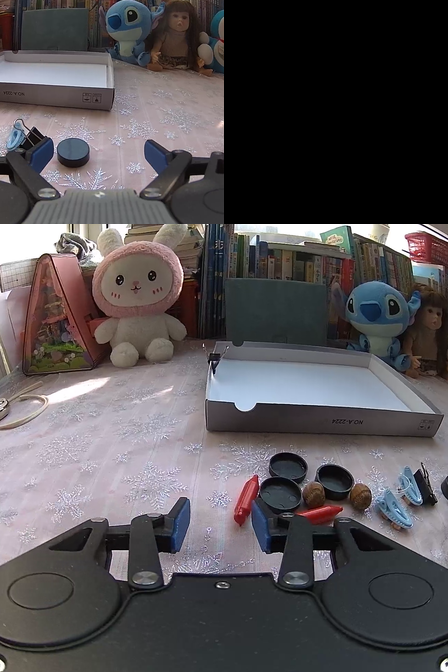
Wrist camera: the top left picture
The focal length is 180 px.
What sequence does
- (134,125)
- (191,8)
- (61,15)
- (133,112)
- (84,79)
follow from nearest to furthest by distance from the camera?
(134,125), (133,112), (84,79), (191,8), (61,15)

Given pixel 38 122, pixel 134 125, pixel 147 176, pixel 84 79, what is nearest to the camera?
pixel 147 176

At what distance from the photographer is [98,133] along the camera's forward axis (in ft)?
0.729

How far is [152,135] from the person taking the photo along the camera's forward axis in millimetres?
229

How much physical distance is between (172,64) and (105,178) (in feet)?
1.412

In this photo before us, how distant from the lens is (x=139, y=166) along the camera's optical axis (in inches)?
7.16

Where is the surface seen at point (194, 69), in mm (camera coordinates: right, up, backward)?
(253, 124, -501)

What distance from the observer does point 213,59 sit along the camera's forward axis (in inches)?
19.20

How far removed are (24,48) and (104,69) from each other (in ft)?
0.925

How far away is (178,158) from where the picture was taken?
0.087 meters

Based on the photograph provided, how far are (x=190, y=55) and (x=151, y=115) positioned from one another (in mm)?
334

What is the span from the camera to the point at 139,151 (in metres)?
0.201

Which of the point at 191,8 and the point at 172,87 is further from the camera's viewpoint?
the point at 191,8

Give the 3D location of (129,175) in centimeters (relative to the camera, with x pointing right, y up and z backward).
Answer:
(1.7, -6.2, -17.1)

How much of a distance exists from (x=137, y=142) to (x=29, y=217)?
0.180 metres

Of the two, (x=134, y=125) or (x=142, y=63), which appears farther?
(x=142, y=63)

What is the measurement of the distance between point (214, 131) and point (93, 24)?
515 millimetres

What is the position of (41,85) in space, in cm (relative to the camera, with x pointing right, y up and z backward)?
(-10.1, 3.6, -24.3)

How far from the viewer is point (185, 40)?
48.3 centimetres

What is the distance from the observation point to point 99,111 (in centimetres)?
26.6

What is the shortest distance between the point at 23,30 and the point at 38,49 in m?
0.082

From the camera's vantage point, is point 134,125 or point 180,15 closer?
point 134,125

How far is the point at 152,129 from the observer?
0.241 metres
